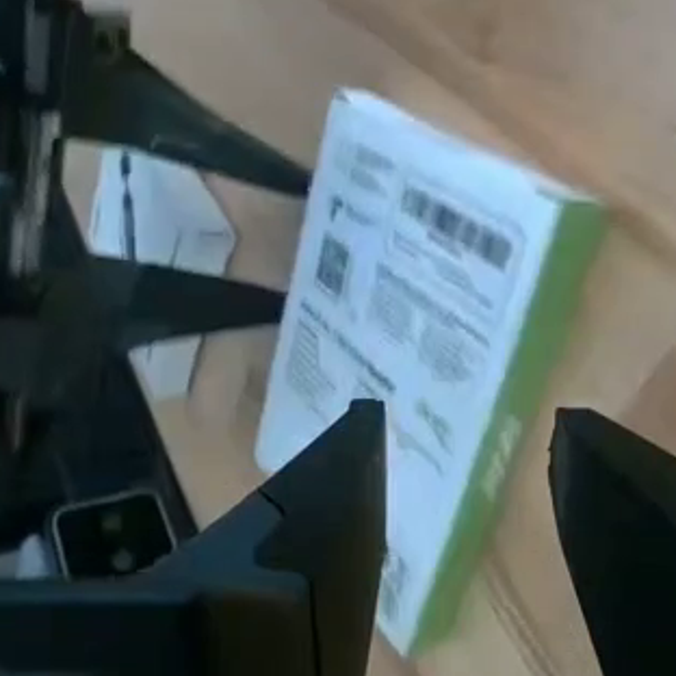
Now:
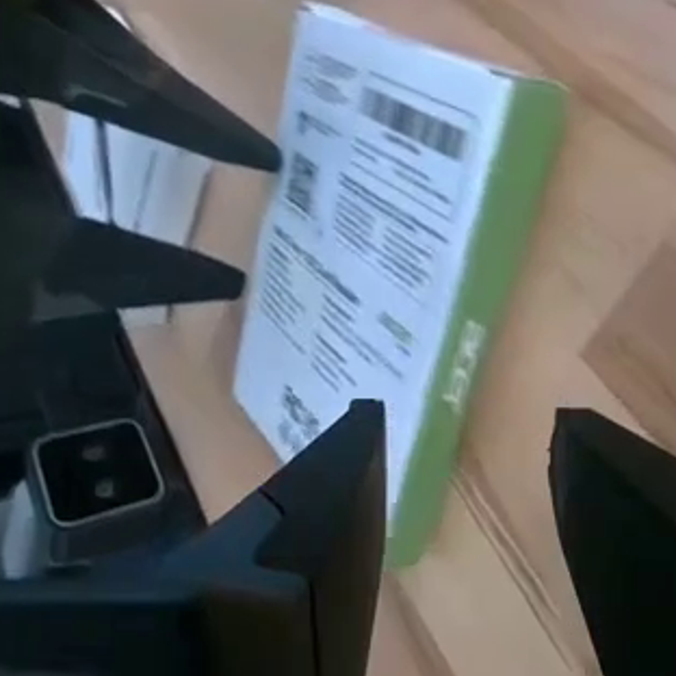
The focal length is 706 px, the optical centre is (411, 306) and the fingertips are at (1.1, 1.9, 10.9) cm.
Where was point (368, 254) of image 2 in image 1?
[405, 344]
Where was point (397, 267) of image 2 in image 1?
[435, 360]
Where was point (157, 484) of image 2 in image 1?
[170, 546]
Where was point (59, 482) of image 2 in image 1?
[80, 553]
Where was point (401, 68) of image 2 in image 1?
[445, 173]
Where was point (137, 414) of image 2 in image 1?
[156, 485]
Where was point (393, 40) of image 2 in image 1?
[434, 141]
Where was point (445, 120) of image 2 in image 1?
[490, 230]
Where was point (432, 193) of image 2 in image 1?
[474, 296]
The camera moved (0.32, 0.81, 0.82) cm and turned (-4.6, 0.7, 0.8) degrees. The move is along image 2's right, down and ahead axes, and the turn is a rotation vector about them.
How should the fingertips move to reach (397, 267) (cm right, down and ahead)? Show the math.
Same point in image 1: (435, 360)
Lens distortion: small
Corrected for the turn = (435, 360) rotated by (4.6, -0.7, -0.8) degrees = (427, 303)
Shift in y = 303 - 267 = 36 px
Pixels from centre = 303 - 306 = -3 px
Depth = (focal length * move down - pixels from centre * move ahead) / shift = (706 * 0.81 - (-3) * 0.82) / 36 = (571.86 - (-2.46)) / 36 = 574.32 / 36 = 16.0 cm
Right of the camera = (x - centre x) * depth / focal length = (397 - 411) * 16.0 / 706 = -0.3 cm
Down from the camera = (y - centre y) * depth / focal length = (267 - 306) * 16.0 / 706 = -0.9 cm
From the fingertips = (right, down, depth) - fingertips = (-0.3, -0.9, 16.0) - (1.1, 1.9, 10.9) = (-1.4, -2.8, 5.1) cm
Between the fingers? no
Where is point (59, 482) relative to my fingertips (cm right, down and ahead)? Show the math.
Same point in image 1: (80, 553)
Lens distortion: small, but the parallax is too slight for a reliable depth
Depth: about 27.1 cm
Right of the camera = (x - centre x) * depth / focal length = (59 - 411) * 27.1 / 706 = -13.5 cm
Down from the camera = (y - centre y) * depth / focal length = (482 - 306) * 27.1 / 706 = 6.8 cm
From the fingertips = (right, down, depth) - fingertips = (-13.5, 6.8, 27.1) - (1.1, 1.9, 10.9) = (-14.6, 4.9, 16.2) cm
Between the fingers? no
